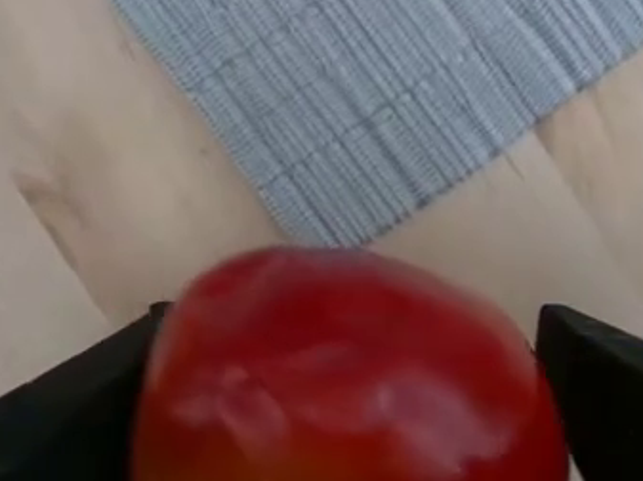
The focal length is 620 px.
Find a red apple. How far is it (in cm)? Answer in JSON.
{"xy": [348, 436], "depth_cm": 6.6}
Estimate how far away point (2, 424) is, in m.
0.06
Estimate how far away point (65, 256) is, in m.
0.12
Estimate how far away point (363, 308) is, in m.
0.08
